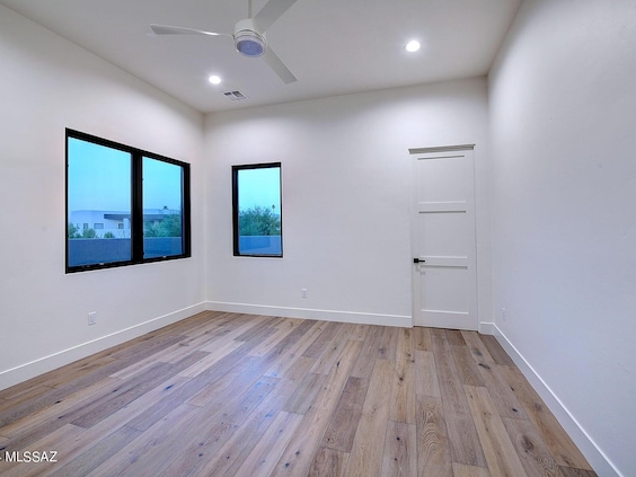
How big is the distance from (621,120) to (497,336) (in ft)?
8.73

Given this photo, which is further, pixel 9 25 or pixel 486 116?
pixel 486 116

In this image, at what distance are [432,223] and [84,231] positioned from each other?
3.96 m

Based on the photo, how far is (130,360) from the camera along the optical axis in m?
2.89

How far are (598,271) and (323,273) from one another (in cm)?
298

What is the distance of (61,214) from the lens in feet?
9.13

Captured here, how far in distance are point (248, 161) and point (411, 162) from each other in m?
2.35

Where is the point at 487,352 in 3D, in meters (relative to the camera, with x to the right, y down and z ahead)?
(1.74, 1.16, 2.96)

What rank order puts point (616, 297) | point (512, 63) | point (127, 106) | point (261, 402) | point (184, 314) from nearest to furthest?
point (616, 297) < point (261, 402) < point (512, 63) < point (127, 106) < point (184, 314)

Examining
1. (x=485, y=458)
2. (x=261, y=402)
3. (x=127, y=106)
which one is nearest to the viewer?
(x=485, y=458)

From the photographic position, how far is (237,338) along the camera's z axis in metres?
3.40

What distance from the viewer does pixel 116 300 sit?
3.28 m

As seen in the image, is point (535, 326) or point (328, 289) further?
point (328, 289)

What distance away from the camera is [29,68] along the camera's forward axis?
255 centimetres

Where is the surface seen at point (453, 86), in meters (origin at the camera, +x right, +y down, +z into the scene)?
(1.69, -1.89, 3.58)

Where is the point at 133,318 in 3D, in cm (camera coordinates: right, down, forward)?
(-218, 95, 347)

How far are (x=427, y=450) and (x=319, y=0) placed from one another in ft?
10.6

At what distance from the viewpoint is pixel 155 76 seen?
3.48 metres

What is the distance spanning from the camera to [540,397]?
2.11 meters

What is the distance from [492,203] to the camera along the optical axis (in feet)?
11.2

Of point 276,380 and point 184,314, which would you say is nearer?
point 276,380

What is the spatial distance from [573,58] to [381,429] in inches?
97.8

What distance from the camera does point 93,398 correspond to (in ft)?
7.33
